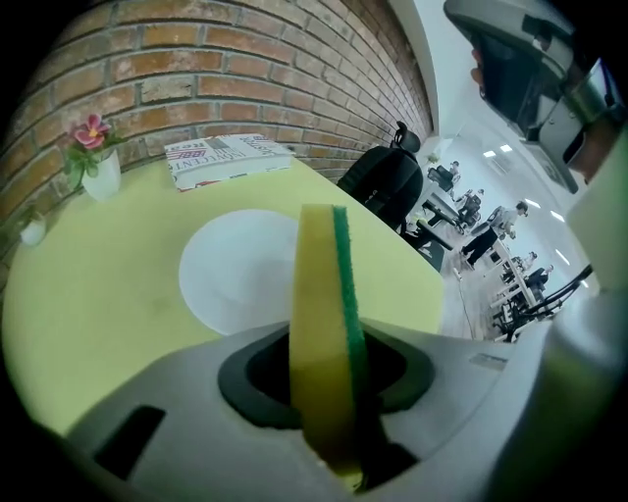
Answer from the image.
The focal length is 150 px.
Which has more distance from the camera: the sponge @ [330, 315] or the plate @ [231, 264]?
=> the plate
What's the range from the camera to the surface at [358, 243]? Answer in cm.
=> Its depth is about 22.6 cm.
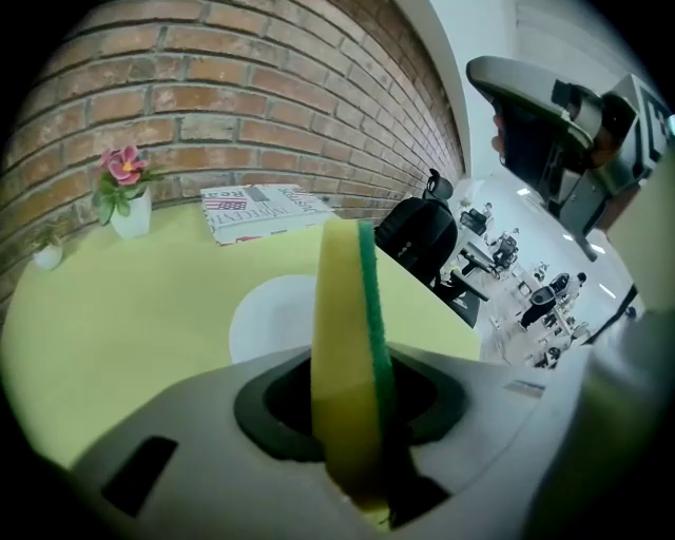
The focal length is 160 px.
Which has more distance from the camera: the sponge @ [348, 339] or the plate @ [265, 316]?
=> the plate
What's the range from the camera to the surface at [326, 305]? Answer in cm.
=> Its depth is about 9.2 cm.
